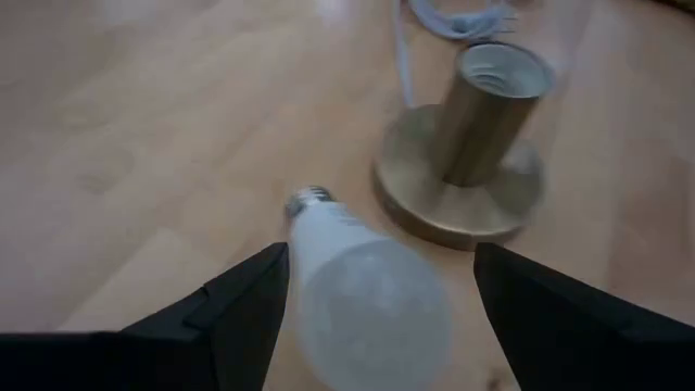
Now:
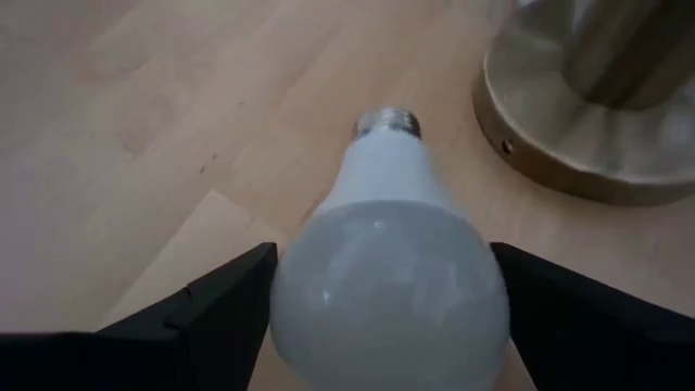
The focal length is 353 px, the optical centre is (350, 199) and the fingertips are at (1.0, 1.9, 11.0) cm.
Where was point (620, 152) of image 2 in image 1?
[465, 215]
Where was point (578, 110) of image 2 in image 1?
[438, 187]
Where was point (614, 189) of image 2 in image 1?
[462, 239]
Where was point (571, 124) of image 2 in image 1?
[434, 197]
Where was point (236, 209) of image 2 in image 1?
[180, 243]
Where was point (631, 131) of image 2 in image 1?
[471, 201]
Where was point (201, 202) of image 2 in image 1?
[152, 236]
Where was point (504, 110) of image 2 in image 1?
[390, 186]
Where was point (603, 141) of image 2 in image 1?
[454, 208]
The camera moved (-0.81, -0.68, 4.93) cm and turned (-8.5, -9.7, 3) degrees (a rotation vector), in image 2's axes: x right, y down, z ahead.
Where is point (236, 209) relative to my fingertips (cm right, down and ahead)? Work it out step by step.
Same point in image 1: (180, 243)
Lens distortion: small
Without the rotation = (180, 243) rotated by (8.5, 9.7, -3) degrees = (251, 196)
Shift in x = 251 − 236 = 15 px
Pixels from centre = 251 − 350 = -99 px
Depth = (focal length × move right − pixels from centre × move ahead) / shift = (353 × (-0.81) − (-99) × 4.93) / 15 = (-285.93 − (-488.07)) / 15 = 202.14 / 15 = 13.5 cm
Right of the camera = (x − centre x) × depth / focal length = (236 − 350) × 13.5 / 353 = -4.4 cm
Down from the camera = (y − centre y) × depth / focal length = (209 − 199) × 13.5 / 353 = 0.4 cm
Offset = (right, down, depth) − fingertips = (-4.4, 0.4, 13.5) − (1.0, 1.9, 11.0) = (-5.4, -1.5, 2.5) cm
Between the fingers? no
